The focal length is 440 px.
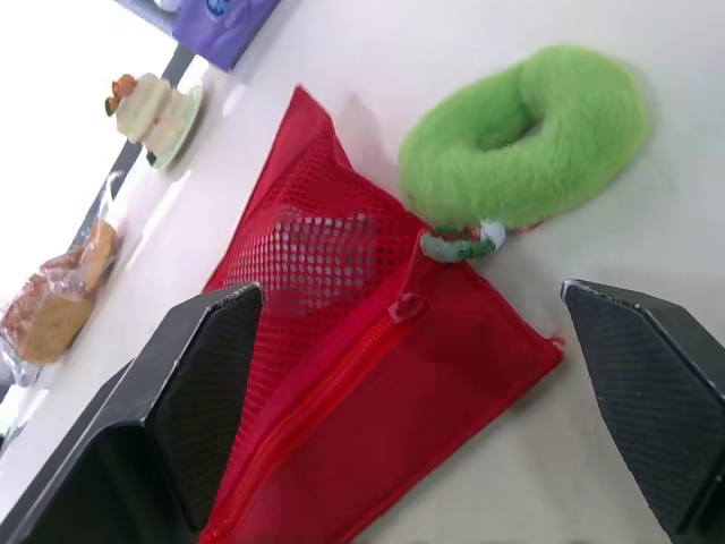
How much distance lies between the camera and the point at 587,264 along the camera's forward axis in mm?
106

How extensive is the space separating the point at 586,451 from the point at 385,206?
9.8 cm

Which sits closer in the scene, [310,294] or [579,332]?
[579,332]

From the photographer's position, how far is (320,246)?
0.160 meters

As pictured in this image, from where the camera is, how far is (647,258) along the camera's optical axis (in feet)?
0.320

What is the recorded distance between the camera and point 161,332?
7.0 cm

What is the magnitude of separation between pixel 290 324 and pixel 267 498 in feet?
0.187

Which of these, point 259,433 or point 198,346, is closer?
point 198,346

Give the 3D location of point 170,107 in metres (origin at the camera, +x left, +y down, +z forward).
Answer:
(0.204, -0.173, 0.464)

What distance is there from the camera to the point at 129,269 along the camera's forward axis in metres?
0.454

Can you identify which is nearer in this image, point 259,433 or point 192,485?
point 192,485

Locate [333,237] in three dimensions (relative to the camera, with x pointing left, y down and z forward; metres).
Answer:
(0.011, -0.012, 0.161)

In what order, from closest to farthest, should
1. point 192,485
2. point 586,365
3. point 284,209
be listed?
point 192,485, point 586,365, point 284,209

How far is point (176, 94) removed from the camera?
0.471m

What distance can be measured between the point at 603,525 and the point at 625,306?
4.4cm

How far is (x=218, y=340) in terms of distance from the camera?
73 millimetres

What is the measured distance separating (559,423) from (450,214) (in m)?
0.064

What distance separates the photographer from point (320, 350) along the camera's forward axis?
0.146 metres

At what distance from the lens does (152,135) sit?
46.8cm

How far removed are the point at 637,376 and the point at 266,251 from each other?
127 mm

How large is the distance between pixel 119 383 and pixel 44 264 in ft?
2.024

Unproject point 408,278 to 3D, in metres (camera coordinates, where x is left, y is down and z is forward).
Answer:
(-0.013, 0.002, 0.131)

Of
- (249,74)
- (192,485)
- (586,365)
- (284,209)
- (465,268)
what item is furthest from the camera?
(249,74)
